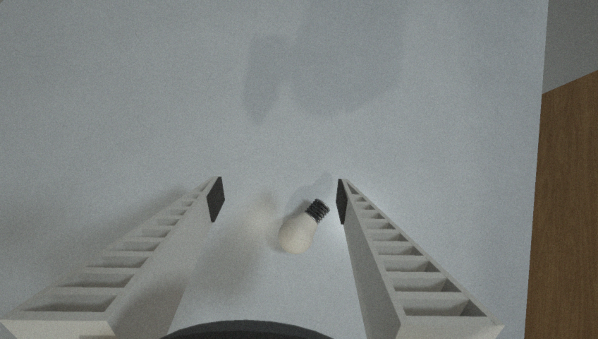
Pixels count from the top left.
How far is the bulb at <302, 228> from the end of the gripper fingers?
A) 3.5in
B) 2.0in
B
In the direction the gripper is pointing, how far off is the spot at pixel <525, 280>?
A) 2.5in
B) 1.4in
B
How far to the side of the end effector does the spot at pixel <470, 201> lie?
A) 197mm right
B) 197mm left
A
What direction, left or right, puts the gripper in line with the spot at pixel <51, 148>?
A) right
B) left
B
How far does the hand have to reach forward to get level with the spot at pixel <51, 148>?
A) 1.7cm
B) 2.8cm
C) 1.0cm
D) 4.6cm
D
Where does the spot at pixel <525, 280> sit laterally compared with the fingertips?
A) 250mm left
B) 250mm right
B
